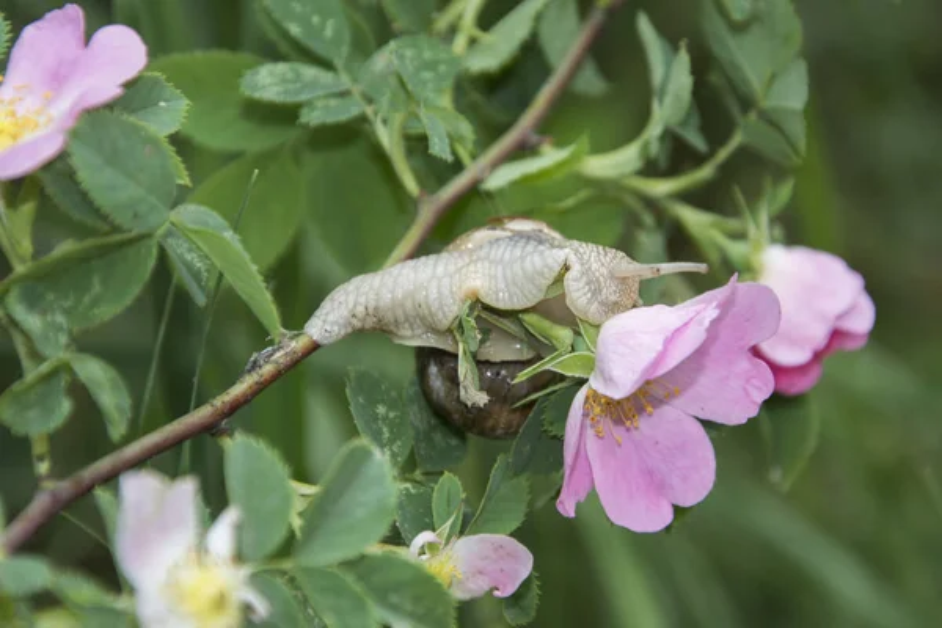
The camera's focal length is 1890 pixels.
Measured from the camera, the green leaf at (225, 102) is 358 mm away.
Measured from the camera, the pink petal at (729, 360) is 309 mm away.
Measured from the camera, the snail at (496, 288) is 311 mm away.
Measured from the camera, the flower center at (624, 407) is 316 mm away.
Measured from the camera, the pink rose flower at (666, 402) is 314 mm away.
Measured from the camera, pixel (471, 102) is 386 mm away.
